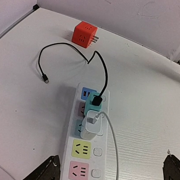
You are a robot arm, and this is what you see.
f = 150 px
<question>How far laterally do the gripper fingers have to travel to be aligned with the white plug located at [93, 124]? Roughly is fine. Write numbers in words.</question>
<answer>Three centimetres to the left.</answer>
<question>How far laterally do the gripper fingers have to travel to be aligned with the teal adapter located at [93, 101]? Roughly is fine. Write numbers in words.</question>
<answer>Three centimetres to the left.</answer>
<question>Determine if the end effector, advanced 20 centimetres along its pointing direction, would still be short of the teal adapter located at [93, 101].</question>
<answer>No.</answer>
